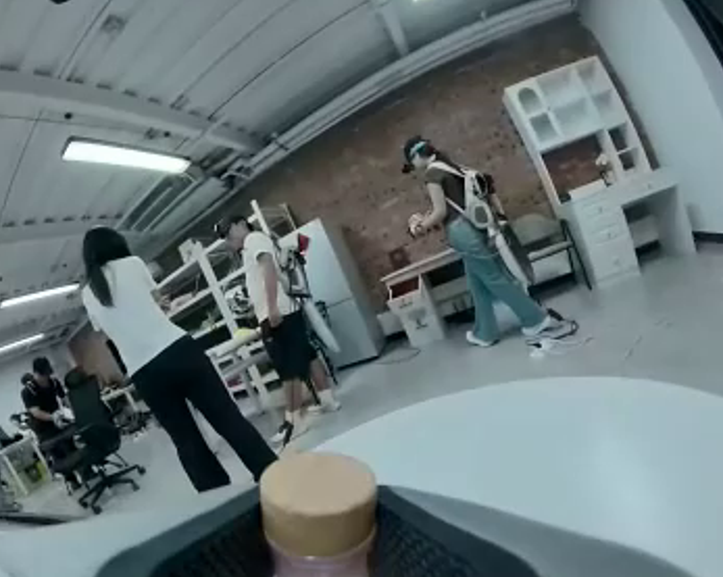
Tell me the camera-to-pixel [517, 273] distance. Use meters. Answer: 2.01 m
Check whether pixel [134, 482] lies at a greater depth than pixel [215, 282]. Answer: no
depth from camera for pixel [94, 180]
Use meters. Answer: 2.56 m
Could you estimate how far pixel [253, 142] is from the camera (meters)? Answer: 3.48 m
